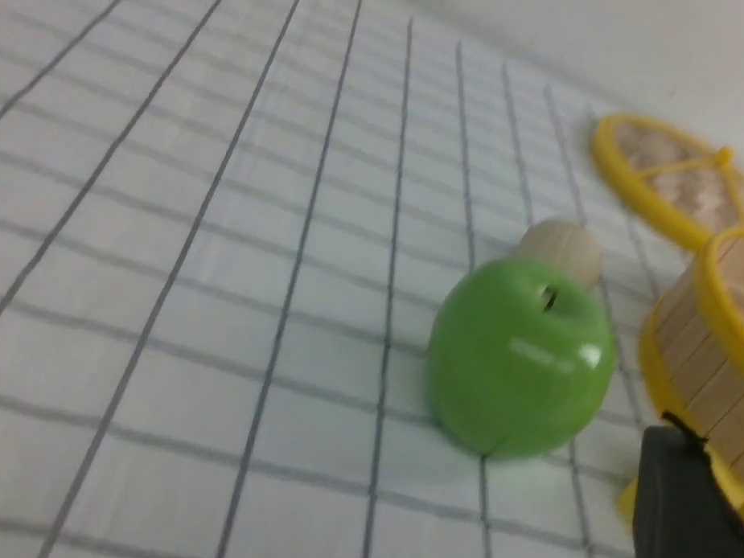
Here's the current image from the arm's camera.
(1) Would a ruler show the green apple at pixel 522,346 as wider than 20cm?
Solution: No.
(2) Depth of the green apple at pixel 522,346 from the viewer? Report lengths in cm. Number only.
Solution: 28.0
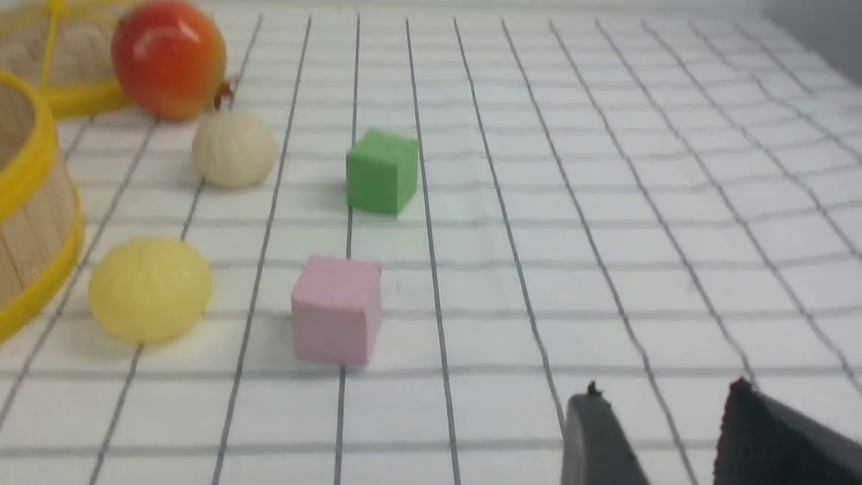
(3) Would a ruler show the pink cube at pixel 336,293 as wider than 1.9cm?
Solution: Yes.
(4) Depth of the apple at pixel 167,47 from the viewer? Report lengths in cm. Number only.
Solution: 44.8
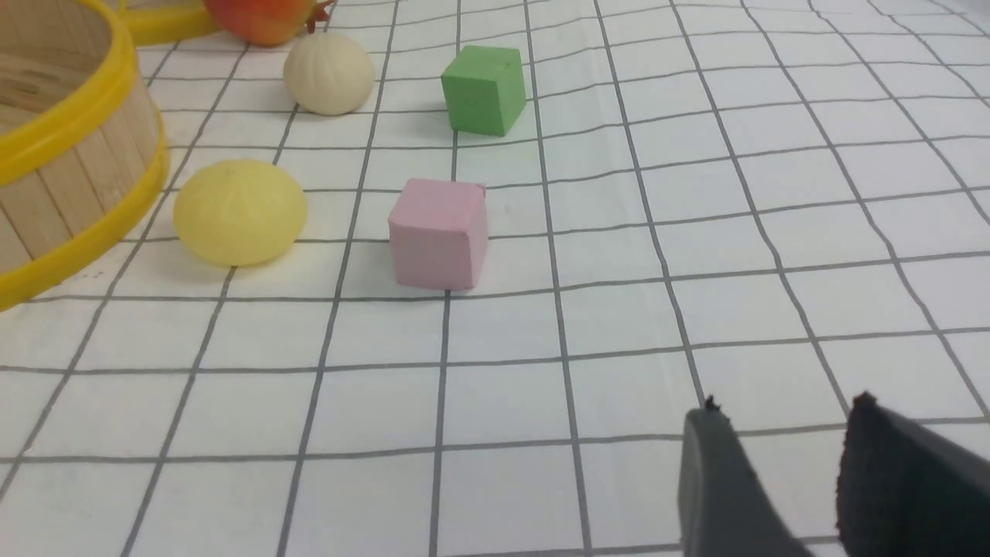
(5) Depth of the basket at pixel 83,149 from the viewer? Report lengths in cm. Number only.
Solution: 29.6
